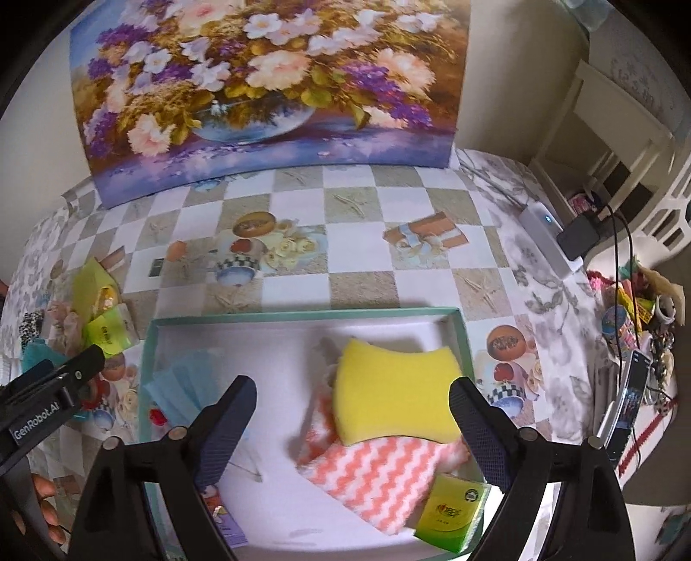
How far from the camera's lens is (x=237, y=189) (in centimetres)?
30.9

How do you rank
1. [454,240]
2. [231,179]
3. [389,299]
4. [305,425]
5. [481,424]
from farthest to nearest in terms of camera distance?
[231,179] → [454,240] → [389,299] → [305,425] → [481,424]

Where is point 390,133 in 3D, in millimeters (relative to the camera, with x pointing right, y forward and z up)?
(54, 300, 230)

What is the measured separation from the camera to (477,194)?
0.323 m

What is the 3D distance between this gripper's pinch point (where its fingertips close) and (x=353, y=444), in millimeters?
79

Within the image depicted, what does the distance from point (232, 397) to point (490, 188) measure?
0.418 m

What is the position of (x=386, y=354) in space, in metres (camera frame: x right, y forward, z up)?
(0.027, 0.190, -0.037)

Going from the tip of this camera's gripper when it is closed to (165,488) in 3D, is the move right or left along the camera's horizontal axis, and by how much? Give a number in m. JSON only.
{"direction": "left", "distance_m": 0.049}

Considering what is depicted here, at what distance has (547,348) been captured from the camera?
24.1cm

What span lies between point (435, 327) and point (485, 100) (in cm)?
40.9

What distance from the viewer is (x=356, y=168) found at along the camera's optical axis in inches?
12.96

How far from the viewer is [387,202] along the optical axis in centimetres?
30.4

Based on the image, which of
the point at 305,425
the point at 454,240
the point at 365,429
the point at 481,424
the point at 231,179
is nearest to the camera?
the point at 481,424

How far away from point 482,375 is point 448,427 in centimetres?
8.9

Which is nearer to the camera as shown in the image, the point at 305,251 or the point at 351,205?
the point at 305,251

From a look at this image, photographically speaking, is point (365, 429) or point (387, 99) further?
point (387, 99)

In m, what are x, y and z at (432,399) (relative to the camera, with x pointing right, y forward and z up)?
(0.059, 0.173, -0.068)

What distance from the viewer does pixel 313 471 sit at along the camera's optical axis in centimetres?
16.1

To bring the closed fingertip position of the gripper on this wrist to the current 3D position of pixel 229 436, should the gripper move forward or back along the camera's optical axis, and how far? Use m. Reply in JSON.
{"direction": "back", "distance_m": 0.050}

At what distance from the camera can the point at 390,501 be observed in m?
0.161

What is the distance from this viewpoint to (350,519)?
0.554 ft

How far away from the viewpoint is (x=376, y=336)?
0.774ft

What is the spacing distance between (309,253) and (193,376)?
165mm

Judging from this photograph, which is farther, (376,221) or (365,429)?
(376,221)

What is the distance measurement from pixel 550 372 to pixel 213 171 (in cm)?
50.5

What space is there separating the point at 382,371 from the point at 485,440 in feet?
0.363

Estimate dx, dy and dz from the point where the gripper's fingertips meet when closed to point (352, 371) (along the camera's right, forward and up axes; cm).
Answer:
(0.1, 5.1, -1.1)
